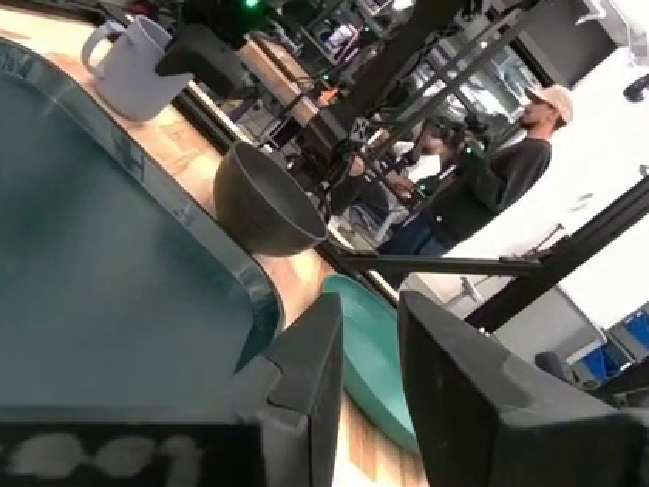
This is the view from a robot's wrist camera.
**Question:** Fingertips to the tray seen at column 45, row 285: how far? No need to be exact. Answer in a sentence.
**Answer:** Right now, the tray seen at column 45, row 285 is 27 centimetres from the gripper tips.

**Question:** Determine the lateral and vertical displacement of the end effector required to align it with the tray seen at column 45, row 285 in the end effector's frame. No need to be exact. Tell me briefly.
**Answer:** Move 19 centimetres to the left and 8 centimetres down.

